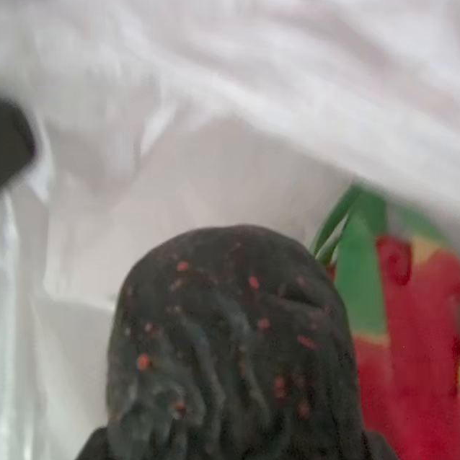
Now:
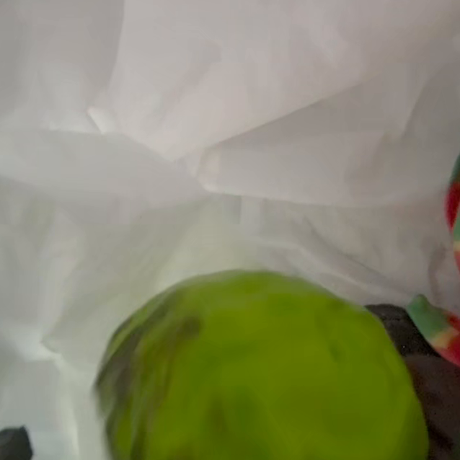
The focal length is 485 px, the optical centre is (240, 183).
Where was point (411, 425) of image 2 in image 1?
moved
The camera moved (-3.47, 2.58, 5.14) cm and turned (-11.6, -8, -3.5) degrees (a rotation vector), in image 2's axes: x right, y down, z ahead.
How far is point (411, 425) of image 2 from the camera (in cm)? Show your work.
In image 1: it moved, so can't triangulate
Depth ≈ 9.3 cm
